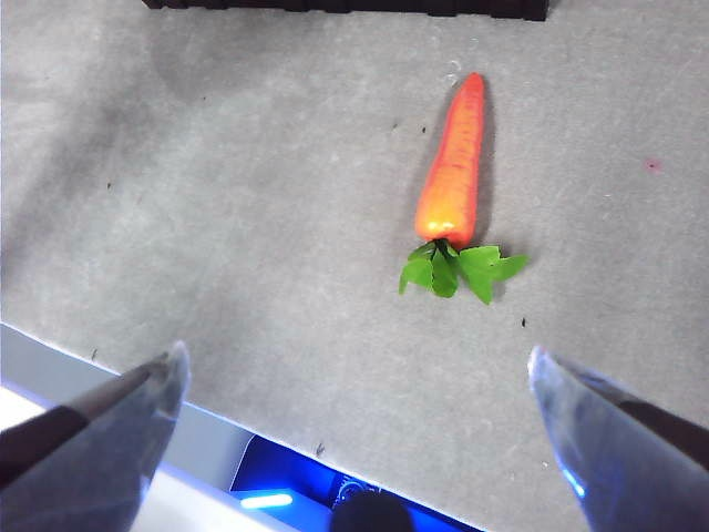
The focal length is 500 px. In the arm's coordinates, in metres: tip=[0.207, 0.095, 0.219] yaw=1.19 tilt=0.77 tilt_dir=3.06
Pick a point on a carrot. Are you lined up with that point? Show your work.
Carrot: pixel (454, 166)
Going straight down, the gripper lands at: (451, 414)
Offset right in the image ≈ 0.016 m
Offset up in the image ≈ 0.160 m
Image right, in the arm's axes = (cos(yaw), sin(yaw)) = (cos(1.19), sin(1.19)) = (0.372, 0.928)
Image up, in the arm's axes = (-sin(yaw), cos(yaw)) = (-0.928, 0.372)
Move = offset right * image right + offset up * image up = 0.016 * (0.372, 0.928) + 0.160 * (-0.928, 0.372) = (-0.143, 0.074) m
New position = tip + move = (0.207, 0.095) + (-0.143, 0.074) = (0.064, 0.169) m
Length of the move = sqrt((-0.143)^2 + 0.074^2) = 0.161 m
Lined up (within 0.02 m)? 0.161 >= 0.02, so no
